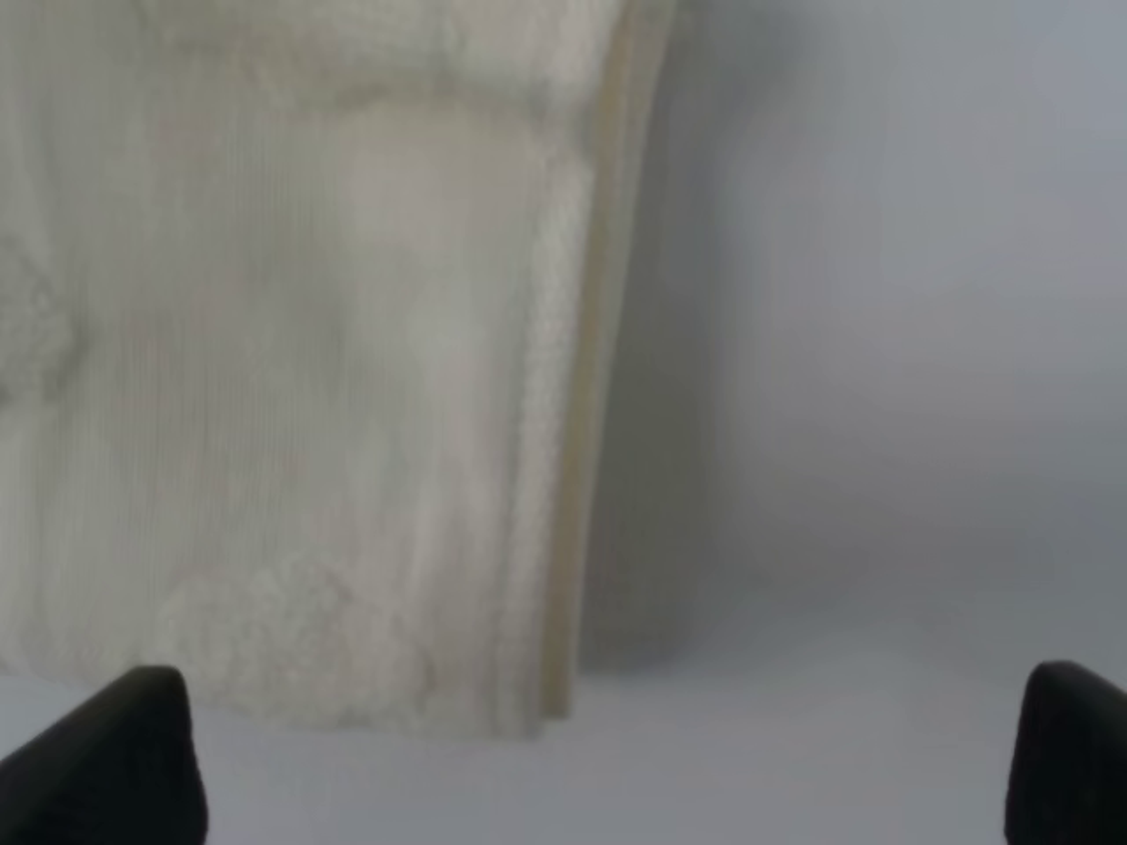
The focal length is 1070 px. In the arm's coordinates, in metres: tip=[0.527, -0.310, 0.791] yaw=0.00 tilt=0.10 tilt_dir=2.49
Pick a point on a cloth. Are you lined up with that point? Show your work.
Cloth: pixel (300, 250)
Where the gripper would land: (598, 514)
Gap right in the picture ≈ -0.043 m
Gap up in the picture ≈ 0.041 m
Picture right, in the arm's axes = (cos(yaw), sin(yaw)) = (cos(0.00), sin(0.00)) = (1.000, 0.000)
Picture up, in the arm's axes = (-sin(yaw), cos(yaw)) = (0.000, 1.000)
Move = gap right * picture right + gap up * picture up = -0.043 * (1.000, 0.000) + 0.041 * (0.000, 1.000) = (-0.043, 0.041) m
Goal = tip + move = (0.527, -0.310) + (-0.043, 0.041) = (0.484, -0.269) m
Length of the move = sqrt((-0.043)^2 + 0.041^2) = 0.059 m
Lined up (within 0.02 m)? 0.059 >= 0.02, so no
